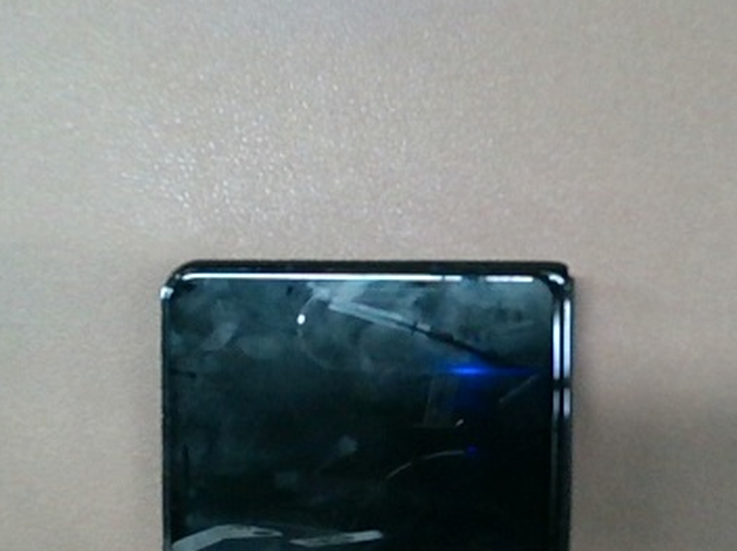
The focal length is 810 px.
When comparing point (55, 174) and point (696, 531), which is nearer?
point (696, 531)

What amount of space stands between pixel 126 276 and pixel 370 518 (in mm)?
66

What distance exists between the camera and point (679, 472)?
142 mm

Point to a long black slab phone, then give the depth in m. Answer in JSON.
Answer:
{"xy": [364, 508], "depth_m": 0.137}

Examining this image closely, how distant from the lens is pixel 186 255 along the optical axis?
6.18 inches

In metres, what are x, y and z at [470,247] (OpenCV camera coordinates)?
(0.019, -0.005, 0.149)

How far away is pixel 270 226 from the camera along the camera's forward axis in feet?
0.51

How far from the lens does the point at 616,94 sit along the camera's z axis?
14.7 cm

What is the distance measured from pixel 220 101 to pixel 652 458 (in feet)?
0.34

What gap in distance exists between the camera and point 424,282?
0.14 metres

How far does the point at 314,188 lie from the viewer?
0.505 feet

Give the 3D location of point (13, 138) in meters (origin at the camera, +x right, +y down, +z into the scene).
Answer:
(-0.068, -0.026, 0.163)

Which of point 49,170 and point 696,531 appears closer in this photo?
point 696,531

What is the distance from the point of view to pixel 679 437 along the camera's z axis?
5.59 inches

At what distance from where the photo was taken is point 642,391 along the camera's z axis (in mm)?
143

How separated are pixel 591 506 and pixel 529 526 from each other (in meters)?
0.02

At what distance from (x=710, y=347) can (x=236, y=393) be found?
0.09 meters
